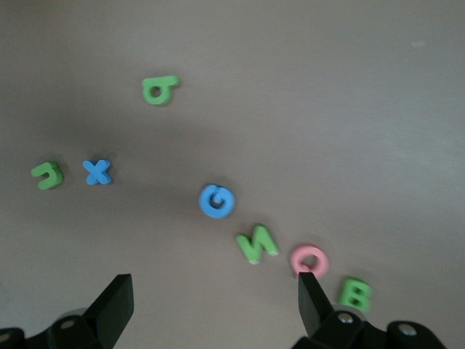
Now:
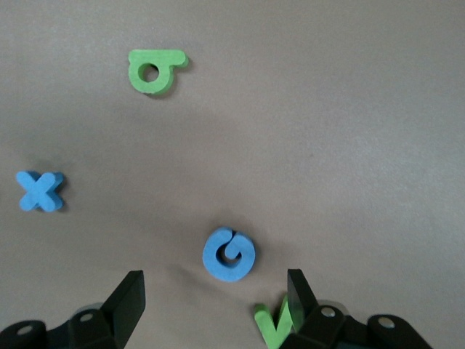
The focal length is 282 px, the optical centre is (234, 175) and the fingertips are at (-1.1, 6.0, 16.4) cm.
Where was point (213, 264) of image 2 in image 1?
[207, 207]
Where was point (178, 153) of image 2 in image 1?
[178, 141]
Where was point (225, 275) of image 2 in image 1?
[215, 214]
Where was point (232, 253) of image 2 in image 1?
[218, 200]
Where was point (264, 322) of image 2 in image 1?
[244, 243]
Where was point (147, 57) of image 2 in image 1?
[153, 82]
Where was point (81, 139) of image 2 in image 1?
[118, 137]
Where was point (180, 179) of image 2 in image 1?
[181, 157]
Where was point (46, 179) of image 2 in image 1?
[100, 164]
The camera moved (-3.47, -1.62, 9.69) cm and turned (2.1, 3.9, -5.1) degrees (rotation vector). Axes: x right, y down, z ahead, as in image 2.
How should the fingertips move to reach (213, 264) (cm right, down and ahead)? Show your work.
Same point in image 1: (207, 207)
Lens distortion: small
With the camera's turn undone = (207, 207) rotated by (-2.1, -3.9, 5.1) degrees = (184, 214)
Shift in y = 214 - 264 = -50 px
Pixels from centre = 214 - 175 = 39 px
Depth = (focal length * move down - pixels from centre * move ahead) / shift = (282 * (-1.62) - 39 * 9.69) / (-50) = (-456.84 - 377.91) / (-50) = -834.75 / (-50) = 16.7 cm
Right of the camera = (x - centre x) * depth / focal length = (213 - 234) * 16.7 / 282 = -1.2 cm
Down from the camera = (y - centre y) * depth / focal length = (264 - 175) * 16.7 / 282 = 5.3 cm
From the fingertips = (right, down, depth) - fingertips = (-1.2, 5.3, 16.7) - (-1.1, 6.0, 16.4) = (-0.1, -0.7, 0.3) cm
Is that point where the fingertips would close? yes
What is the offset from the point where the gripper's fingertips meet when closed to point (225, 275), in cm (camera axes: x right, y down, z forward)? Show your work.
Same point in image 1: (215, 214)
Lens distortion: small
With the camera's turn undone = (215, 214) rotated by (-2.1, -3.9, 5.1) degrees = (192, 222)
Shift in y = 222 - 275 = -53 px
Pixels from centre = 222 - 175 = 47 px
Depth = (focal length * move down - pixels from centre * move ahead) / shift = (282 * (-1.62) - 47 * 9.69) / (-53) = (-456.84 - 455.43) / (-53) = -912.27 / (-53) = 17.2 cm
Right of the camera = (x - centre x) * depth / focal length = (225 - 234) * 17.2 / 282 = -0.5 cm
Down from the camera = (y - centre y) * depth / focal length = (275 - 175) * 17.2 / 282 = 6.1 cm
From the fingertips = (right, down, depth) - fingertips = (-0.5, 6.1, 17.2) - (-1.1, 6.0, 16.4) = (0.6, 0.1, 0.8) cm
Is that point where the fingertips would close? maybe
